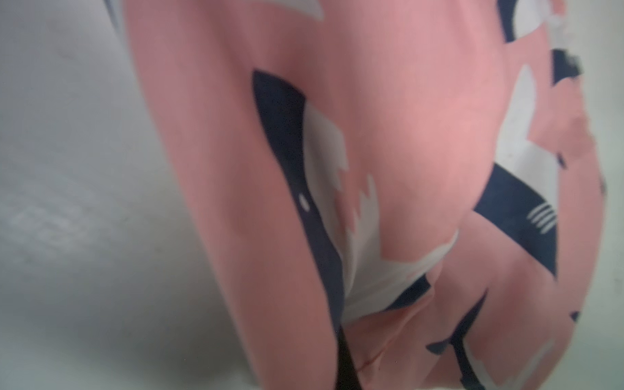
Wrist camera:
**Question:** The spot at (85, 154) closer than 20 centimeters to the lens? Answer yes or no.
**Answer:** yes

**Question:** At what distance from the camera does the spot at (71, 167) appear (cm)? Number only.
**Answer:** 7.0

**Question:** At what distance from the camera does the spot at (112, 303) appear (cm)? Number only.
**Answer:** 7.8

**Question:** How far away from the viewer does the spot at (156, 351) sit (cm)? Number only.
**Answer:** 8.5

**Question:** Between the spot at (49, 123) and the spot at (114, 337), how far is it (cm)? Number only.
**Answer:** 6.5

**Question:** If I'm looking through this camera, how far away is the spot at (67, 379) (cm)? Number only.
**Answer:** 7.6

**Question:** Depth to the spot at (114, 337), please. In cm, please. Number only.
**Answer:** 7.9

